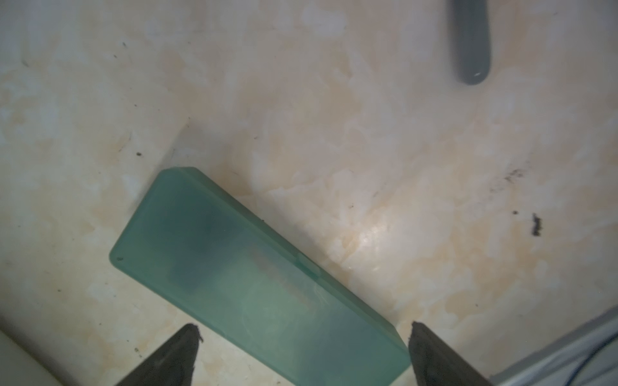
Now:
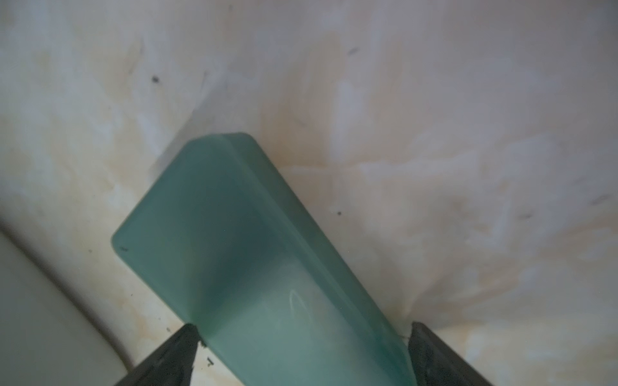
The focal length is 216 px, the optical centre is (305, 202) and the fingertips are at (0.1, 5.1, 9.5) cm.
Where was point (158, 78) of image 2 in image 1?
[140, 153]
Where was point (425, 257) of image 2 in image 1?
[325, 233]
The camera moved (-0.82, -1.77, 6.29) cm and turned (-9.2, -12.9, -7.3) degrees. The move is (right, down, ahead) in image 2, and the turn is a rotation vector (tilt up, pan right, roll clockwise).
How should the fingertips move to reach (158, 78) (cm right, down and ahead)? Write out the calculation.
Match in image 1: (140, 153)
Lens distortion: small
With the camera's turn undone = (140, 153) rotated by (9.2, 12.9, 7.3) degrees = (209, 107)
Shift in x = 209 − 158 = 51 px
Pixels from centre = 209 − 305 = -96 px
Depth = (focal length × move right − pixels from centre × move ahead) / shift = (216 × (-0.82) − (-96) × 6.29) / 51 = (-177.12 − (-603.84)) / 51 = 426.72 / 51 = 8.4 cm
Right of the camera ≈ -5.7 cm
Down from the camera ≈ -4.5 cm
From the fingertips = (right, down, depth) − fingertips = (-5.7, -4.5, 8.4) − (0.1, 5.1, 9.5) = (-5.8, -9.6, -1.1) cm
Between the fingers? no
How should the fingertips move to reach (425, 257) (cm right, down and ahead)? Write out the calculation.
Match in image 1: (325, 233)
Lens distortion: small
With the camera's turn undone = (325, 233) rotated by (9.2, 12.9, 7.3) degrees = (373, 204)
Shift in y = 204 − 257 = -53 px
Pixels from centre = 204 − 202 = 2 px
Depth = (focal length × move down − pixels from centre × move ahead) / shift = (216 × (-1.77) − 2 × 6.29) / (-53) = (-382.32 − 12.58) / (-53) = -394.9 / (-53) = 7.5 cm
Right of the camera = (x − centre x) × depth / focal length = (425 − 305) × 7.5 / 216 = 4.2 cm
Down from the camera = (y − centre y) × depth / focal length = (257 − 202) × 7.5 / 216 = 1.9 cm
From the fingertips = (right, down, depth) − fingertips = (4.2, 1.9, 7.5) − (0.1, 5.1, 9.5) = (4.1, -3.2, -2.0) cm
Between the fingers? no
